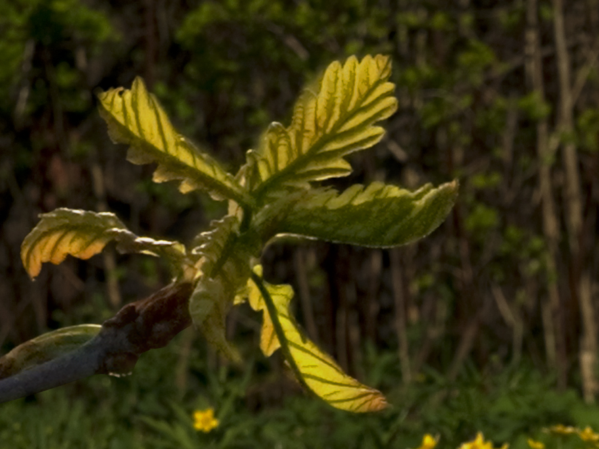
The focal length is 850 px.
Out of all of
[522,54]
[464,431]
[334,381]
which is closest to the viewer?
[334,381]

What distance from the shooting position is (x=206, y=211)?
4981 millimetres

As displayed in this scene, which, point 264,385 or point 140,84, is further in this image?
point 264,385

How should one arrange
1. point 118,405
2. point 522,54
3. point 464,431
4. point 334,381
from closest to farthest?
point 334,381
point 464,431
point 118,405
point 522,54

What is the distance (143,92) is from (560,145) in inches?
176

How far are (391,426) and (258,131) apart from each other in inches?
123

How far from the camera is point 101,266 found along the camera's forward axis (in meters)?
5.69

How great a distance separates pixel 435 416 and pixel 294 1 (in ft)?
10.5

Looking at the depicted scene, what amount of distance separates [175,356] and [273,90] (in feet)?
5.75

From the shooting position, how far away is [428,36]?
5.01 m

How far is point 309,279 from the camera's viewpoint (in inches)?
204

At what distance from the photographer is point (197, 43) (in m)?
5.19

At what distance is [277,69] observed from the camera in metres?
5.21

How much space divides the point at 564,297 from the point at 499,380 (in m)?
1.67

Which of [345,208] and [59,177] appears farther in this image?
[59,177]

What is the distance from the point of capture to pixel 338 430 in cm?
306

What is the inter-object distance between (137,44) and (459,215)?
2352 mm

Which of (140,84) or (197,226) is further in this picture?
(197,226)

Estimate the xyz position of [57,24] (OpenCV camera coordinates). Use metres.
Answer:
(-1.44, -1.20, 5.05)

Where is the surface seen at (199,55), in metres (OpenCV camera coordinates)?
(-0.62, -1.04, 5.22)

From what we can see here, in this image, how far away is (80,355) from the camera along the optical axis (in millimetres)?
762

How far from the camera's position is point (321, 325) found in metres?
5.16

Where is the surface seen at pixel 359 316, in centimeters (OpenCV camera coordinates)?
(36, 56, 517)
